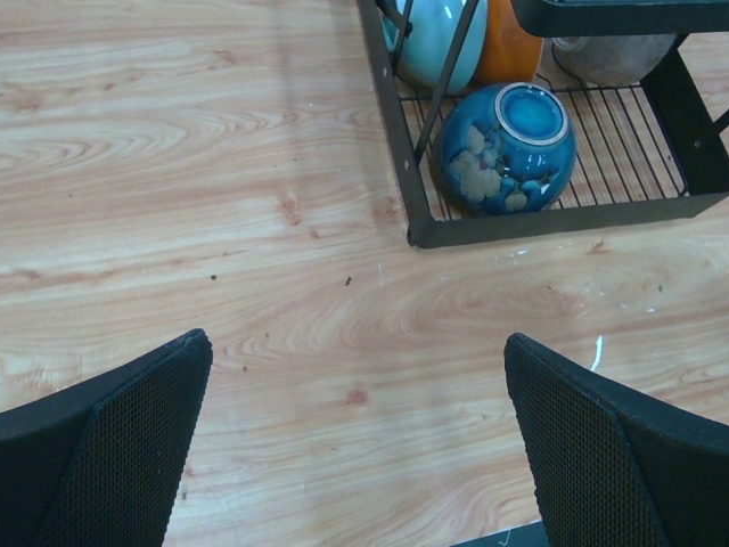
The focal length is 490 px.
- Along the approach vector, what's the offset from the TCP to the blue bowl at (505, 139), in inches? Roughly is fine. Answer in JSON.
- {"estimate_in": 9}
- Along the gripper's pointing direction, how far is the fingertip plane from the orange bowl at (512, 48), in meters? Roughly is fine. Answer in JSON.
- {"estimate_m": 0.34}
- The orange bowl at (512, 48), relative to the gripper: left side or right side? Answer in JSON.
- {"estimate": "right"}
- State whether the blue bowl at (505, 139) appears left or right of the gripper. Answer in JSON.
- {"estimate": "right"}
